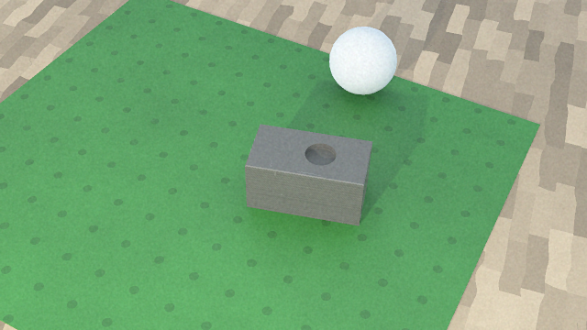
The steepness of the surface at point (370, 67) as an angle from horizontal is 64 degrees.
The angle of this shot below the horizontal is 46 degrees.
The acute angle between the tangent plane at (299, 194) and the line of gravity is 0 degrees.
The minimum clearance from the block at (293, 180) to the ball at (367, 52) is 6.2 cm.
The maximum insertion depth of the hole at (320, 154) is 0.4 cm.
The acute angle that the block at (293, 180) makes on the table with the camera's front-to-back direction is 79 degrees.
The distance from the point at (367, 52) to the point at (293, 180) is 10.7 cm.
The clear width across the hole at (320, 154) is 1.7 cm.
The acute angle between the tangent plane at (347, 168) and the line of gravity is 90 degrees.
